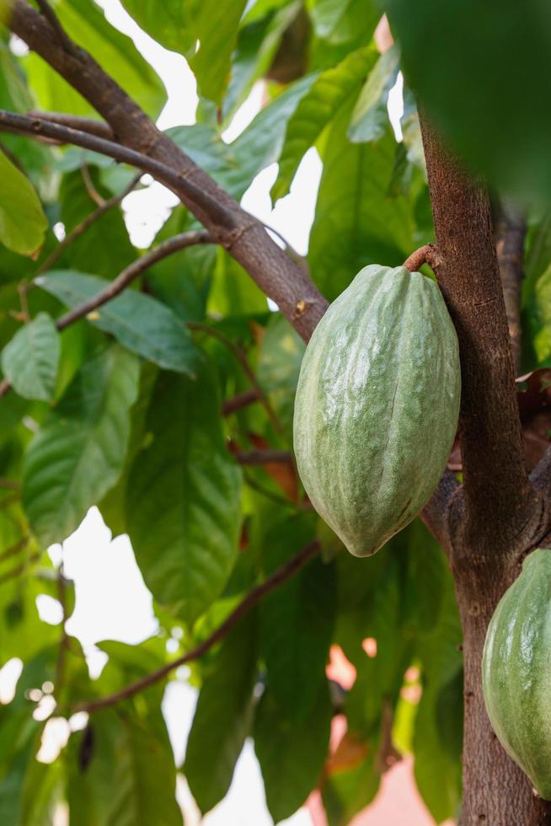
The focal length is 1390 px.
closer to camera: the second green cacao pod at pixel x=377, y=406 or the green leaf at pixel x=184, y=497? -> The second green cacao pod
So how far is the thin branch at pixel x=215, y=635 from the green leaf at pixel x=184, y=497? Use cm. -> 15.3 centimeters
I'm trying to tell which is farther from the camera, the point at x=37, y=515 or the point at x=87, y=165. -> The point at x=87, y=165
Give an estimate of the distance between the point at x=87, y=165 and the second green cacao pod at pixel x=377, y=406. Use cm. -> 71.0 centimeters
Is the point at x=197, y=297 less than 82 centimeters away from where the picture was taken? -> No
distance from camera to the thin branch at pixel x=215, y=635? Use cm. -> 125.5 centimeters
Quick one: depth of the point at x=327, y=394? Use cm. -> 73.6 centimeters
